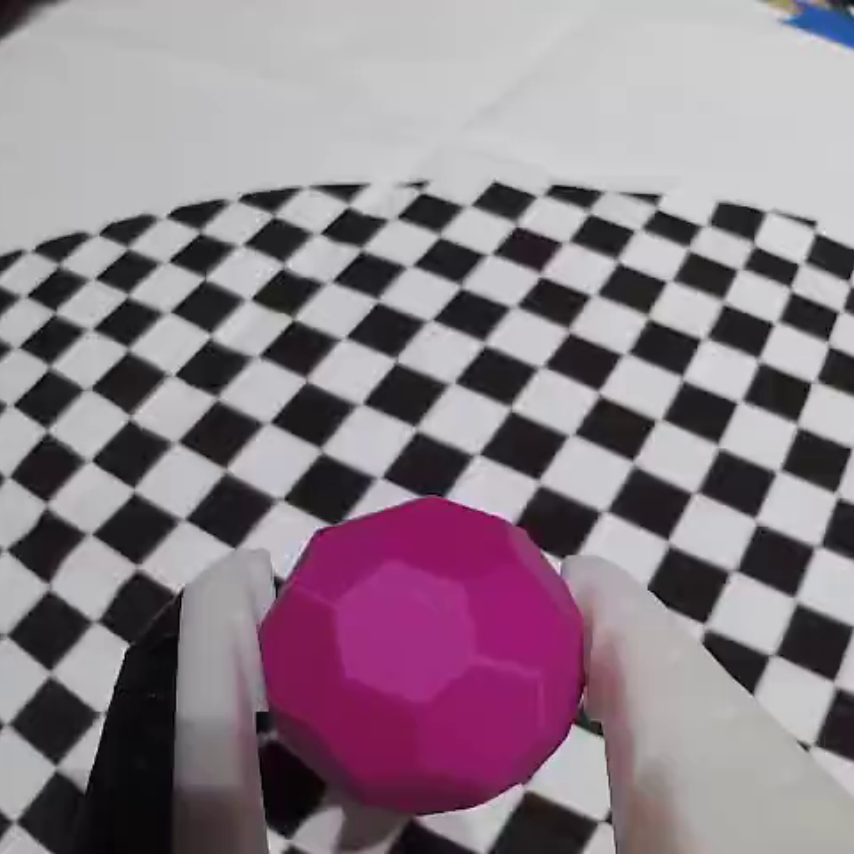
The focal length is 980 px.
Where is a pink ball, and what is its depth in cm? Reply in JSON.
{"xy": [420, 636], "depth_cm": 9.8}
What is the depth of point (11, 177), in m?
0.378
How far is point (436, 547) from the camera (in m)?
0.106
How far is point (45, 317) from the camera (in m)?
0.317
